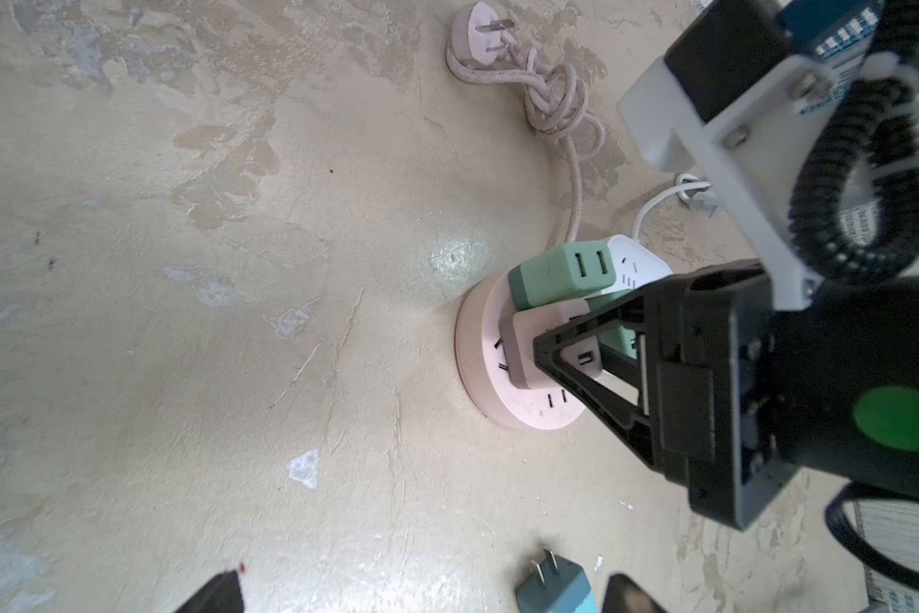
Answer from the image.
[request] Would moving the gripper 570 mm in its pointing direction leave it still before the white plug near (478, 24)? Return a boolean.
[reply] False
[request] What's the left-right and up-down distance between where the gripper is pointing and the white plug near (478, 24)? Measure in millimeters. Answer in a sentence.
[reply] Aiming the tool tip at the white plug near (478, 24) without moving forward requires 43 mm right and 139 mm up.
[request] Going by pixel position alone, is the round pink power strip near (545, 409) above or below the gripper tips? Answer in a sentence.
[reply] In the frame, the round pink power strip near (545, 409) is above the gripper tips.
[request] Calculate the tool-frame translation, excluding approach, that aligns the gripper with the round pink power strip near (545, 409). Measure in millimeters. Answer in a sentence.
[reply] Aligning the claw with the round pink power strip near (545, 409) in the gripper's own frame takes 77 mm right and 63 mm down.
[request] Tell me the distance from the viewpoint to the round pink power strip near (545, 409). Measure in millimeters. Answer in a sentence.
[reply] From where the picture was taken, the round pink power strip near (545, 409) is about 241 mm away.
